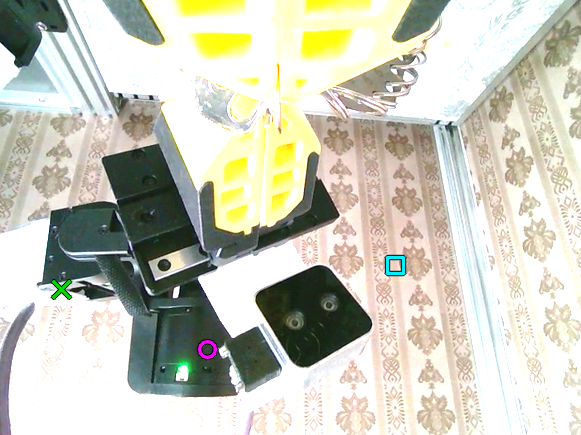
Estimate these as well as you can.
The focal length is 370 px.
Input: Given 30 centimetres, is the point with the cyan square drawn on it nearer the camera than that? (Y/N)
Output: N
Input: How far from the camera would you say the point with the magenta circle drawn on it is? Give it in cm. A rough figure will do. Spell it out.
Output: twenty-two centimetres
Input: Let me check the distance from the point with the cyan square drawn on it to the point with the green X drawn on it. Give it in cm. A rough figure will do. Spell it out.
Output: fifty-nine centimetres
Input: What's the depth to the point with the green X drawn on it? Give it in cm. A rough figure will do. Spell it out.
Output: twenty-six centimetres
